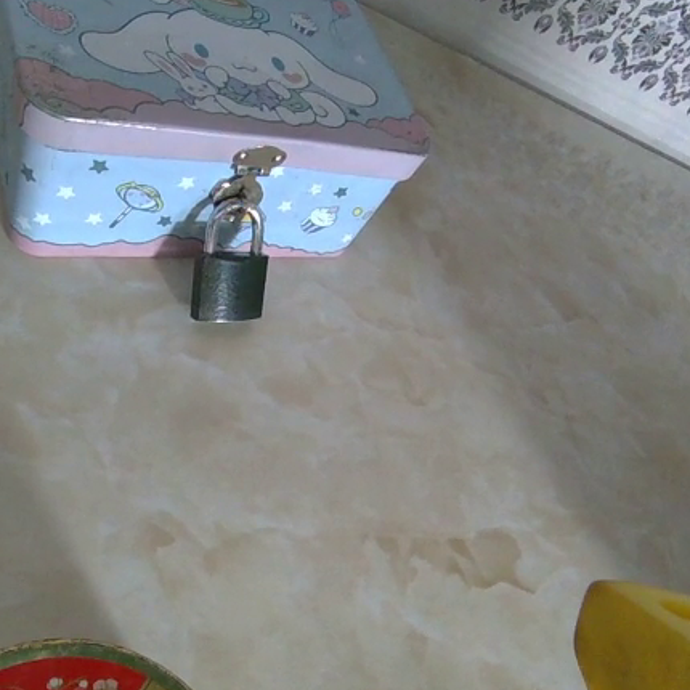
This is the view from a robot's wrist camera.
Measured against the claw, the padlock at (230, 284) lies left.
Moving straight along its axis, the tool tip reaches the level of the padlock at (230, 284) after 18.5 centimetres.
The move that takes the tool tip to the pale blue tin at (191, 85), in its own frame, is 2.7 centimetres left, 6.7 centimetres up and 18.5 centimetres forward.
